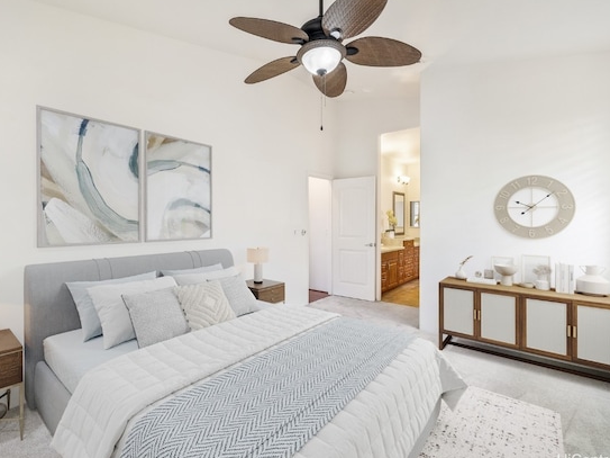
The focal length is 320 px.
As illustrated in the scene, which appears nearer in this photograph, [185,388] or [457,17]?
[185,388]

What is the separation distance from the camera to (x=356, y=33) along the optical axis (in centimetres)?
172

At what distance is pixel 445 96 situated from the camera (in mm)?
3768

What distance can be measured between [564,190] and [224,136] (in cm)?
350

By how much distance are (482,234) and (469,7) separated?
2170mm

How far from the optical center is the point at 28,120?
2242 mm

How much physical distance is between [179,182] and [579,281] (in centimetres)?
382

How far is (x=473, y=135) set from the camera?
3.64m

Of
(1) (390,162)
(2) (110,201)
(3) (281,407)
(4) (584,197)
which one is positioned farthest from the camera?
(1) (390,162)

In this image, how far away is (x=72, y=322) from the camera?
234cm

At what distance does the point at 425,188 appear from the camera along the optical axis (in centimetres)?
391

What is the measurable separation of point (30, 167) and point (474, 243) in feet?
13.6

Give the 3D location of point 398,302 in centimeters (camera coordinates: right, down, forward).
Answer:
(149, 118, 531)

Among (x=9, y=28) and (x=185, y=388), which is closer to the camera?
(x=185, y=388)

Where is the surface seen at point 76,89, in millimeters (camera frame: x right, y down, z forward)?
(-1811, -1104, 2467)

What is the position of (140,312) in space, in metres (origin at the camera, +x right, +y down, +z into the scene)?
(-1.07, 0.54, 2.07)

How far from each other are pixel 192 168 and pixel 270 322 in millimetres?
1847

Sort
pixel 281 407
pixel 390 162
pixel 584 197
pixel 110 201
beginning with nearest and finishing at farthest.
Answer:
pixel 281 407
pixel 110 201
pixel 584 197
pixel 390 162

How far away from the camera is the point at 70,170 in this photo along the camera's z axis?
2435mm

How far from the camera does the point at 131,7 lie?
249 cm

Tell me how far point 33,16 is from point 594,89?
4751mm

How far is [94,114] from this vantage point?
258 cm

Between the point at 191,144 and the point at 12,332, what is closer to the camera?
the point at 12,332
